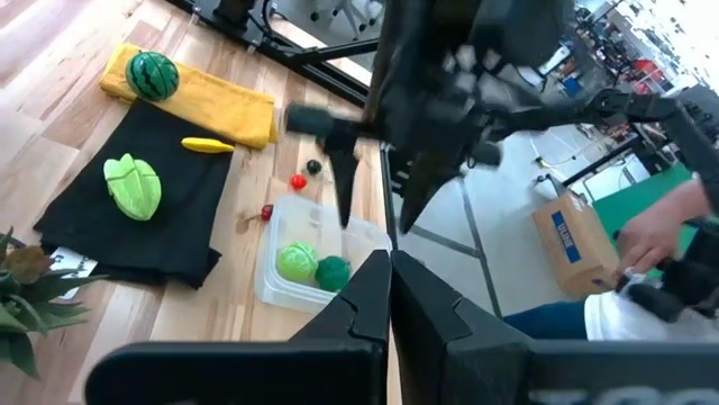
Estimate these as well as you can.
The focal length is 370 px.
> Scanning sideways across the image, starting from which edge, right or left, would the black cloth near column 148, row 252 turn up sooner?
left
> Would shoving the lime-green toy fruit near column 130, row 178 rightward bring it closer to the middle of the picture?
yes
